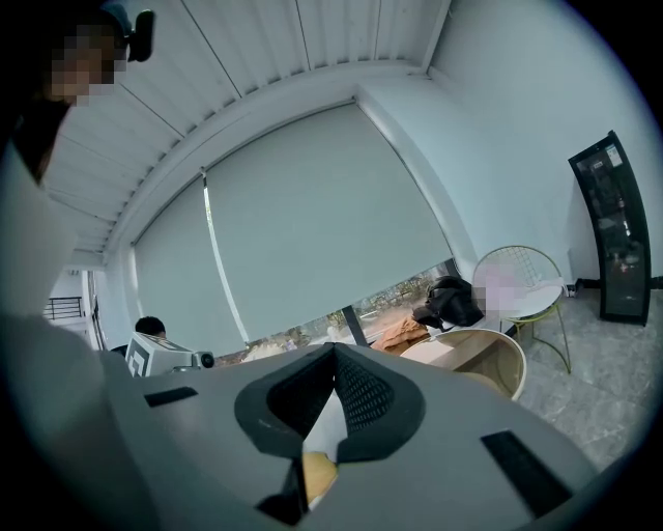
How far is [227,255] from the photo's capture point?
117.0cm

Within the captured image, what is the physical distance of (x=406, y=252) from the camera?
106.7 cm

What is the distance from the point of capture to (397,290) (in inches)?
53.91

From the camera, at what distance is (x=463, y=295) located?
789 millimetres

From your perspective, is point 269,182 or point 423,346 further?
point 269,182

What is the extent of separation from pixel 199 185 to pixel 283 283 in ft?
4.853

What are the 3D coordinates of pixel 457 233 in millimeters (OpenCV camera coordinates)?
(889, -236, 939)

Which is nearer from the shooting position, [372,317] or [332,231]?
[332,231]

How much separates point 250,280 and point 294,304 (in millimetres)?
409

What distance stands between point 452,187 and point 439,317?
3.027 feet

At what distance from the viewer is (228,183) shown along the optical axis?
122.9 cm

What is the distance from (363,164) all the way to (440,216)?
74.7cm

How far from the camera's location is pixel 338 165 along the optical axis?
1159mm

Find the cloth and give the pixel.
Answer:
(323, 425)

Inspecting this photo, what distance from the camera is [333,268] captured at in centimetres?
109.6

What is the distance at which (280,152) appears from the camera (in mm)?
1211

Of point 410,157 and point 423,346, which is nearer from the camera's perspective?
point 423,346

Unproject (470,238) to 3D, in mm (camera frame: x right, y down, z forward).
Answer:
(913, -191, 834)
